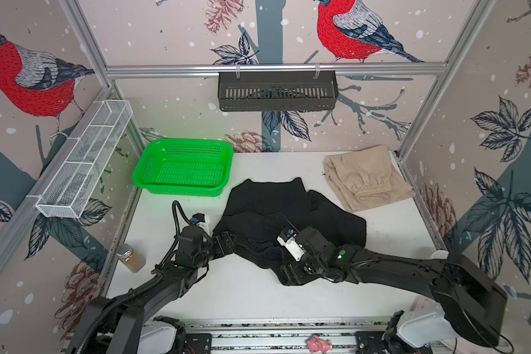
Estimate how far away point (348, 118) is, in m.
1.13
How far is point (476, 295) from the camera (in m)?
0.46
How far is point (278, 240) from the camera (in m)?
0.80
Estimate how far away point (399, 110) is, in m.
1.08
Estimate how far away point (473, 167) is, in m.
0.83
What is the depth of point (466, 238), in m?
0.88
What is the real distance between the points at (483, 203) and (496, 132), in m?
0.21
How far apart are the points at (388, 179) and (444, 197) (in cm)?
19.6
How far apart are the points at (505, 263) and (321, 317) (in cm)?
52.4
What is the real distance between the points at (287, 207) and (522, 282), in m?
0.68
